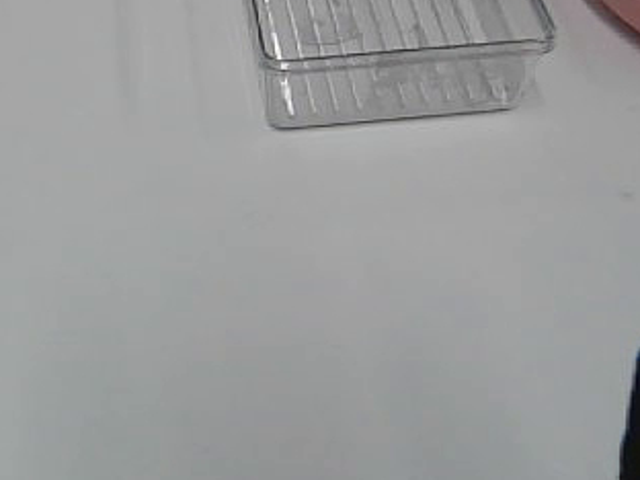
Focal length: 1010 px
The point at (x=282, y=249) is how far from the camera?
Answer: approx. 43.7 cm
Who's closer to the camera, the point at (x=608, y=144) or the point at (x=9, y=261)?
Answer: the point at (x=9, y=261)
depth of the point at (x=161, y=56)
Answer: approx. 49.9 cm
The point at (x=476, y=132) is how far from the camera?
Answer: approx. 48.6 cm
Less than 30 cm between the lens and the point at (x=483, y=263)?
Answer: no
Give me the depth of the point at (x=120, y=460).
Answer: approx. 37.5 cm
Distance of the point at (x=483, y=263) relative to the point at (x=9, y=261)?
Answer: approx. 20.1 cm
